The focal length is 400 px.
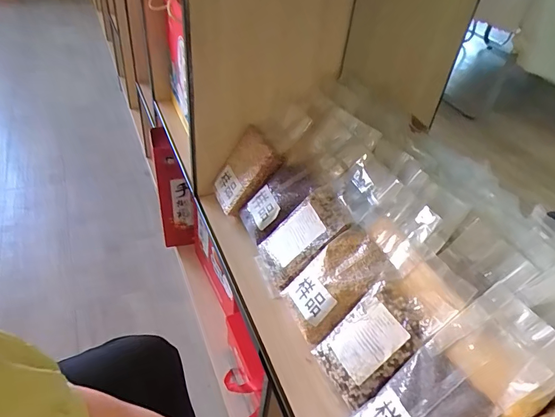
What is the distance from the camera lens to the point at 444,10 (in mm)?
743

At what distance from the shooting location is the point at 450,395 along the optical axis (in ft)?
1.32

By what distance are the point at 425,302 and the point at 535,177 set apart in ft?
5.28

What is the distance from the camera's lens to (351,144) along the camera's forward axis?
0.66 m

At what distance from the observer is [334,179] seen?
0.65m

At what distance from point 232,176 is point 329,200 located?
0.22 m

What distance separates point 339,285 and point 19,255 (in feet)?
4.00

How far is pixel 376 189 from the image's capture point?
58.5 centimetres

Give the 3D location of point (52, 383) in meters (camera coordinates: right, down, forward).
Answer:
(-0.136, 0.106, 0.241)

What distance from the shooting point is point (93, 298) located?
1320 millimetres

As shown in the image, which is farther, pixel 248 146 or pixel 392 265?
pixel 248 146

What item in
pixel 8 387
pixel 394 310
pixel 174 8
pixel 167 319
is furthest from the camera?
pixel 167 319

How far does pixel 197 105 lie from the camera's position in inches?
27.68

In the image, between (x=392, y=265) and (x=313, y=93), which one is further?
(x=313, y=93)

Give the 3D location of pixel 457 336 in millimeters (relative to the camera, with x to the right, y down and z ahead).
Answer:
(197, 140, 435)

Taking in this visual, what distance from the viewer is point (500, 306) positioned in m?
0.42

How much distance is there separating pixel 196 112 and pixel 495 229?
49.4 centimetres

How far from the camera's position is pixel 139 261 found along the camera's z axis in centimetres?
138.0

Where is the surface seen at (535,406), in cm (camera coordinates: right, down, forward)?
(26.1, 20.0, 40.4)

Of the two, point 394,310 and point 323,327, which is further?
point 323,327

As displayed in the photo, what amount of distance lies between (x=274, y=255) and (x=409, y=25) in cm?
49.2

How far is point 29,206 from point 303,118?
4.004 ft

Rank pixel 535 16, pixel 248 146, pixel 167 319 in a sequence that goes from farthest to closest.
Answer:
1. pixel 535 16
2. pixel 167 319
3. pixel 248 146
